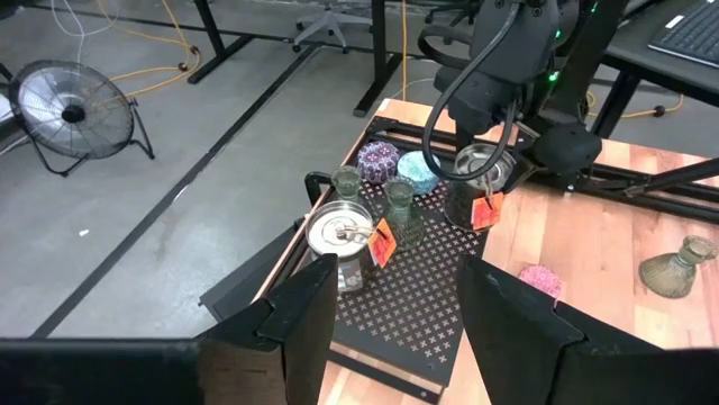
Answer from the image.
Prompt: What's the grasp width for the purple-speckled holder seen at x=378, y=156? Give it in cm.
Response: 5.8 cm

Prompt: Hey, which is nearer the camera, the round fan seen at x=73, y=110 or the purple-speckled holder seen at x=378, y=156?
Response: the purple-speckled holder

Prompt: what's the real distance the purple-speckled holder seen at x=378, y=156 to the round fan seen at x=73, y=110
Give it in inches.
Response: 83.6 in

